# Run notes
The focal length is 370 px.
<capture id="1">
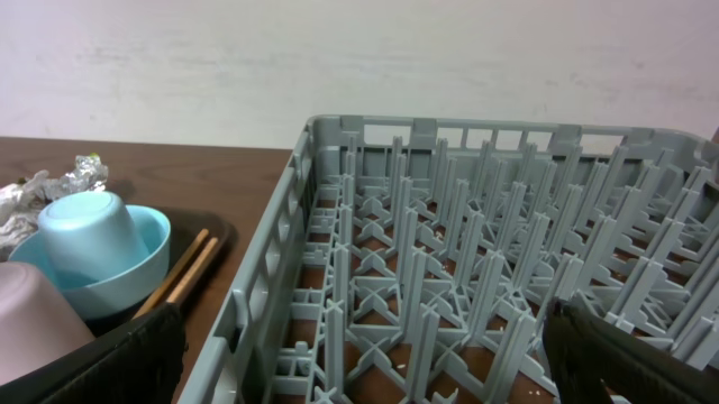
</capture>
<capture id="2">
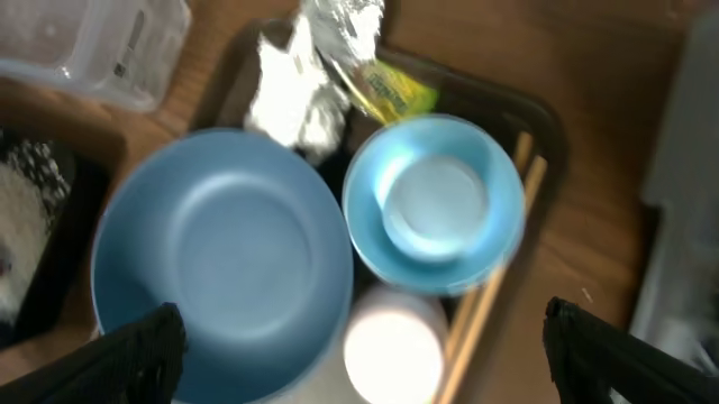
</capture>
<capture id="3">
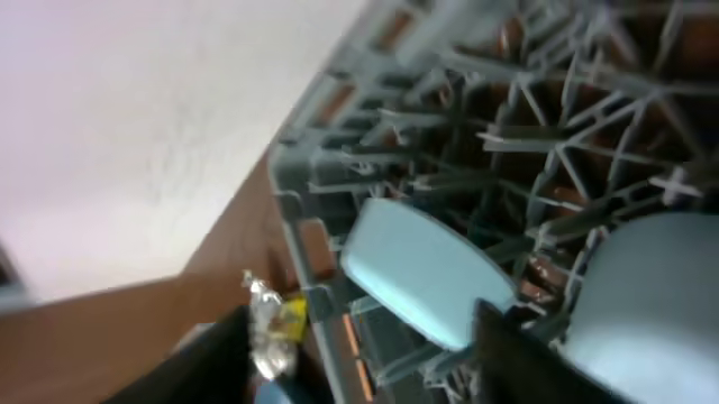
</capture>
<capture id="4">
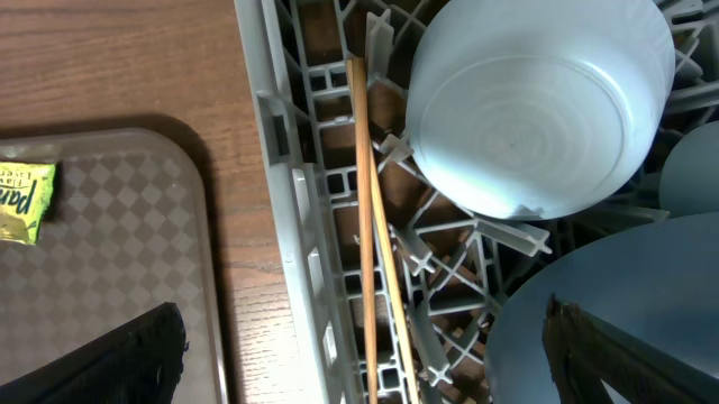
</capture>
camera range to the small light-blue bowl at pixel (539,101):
0.141 meters
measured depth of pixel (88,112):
0.254 meters
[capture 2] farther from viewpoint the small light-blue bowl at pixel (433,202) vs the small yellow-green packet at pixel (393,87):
the small yellow-green packet
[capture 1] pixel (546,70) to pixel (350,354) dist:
0.494 meters
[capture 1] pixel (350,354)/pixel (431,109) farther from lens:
pixel (431,109)
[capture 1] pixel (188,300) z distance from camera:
0.323 meters
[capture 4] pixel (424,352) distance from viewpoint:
0.190 meters
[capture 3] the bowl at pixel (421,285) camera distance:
0.206 meters
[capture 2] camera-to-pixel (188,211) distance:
0.316 meters
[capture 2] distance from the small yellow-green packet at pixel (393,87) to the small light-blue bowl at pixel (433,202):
0.133 meters
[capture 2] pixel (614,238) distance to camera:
0.274 meters
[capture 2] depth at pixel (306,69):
0.259 meters
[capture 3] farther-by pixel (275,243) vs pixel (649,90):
0.394 meters
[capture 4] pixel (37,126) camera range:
0.255 meters
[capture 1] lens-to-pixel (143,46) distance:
0.551 meters
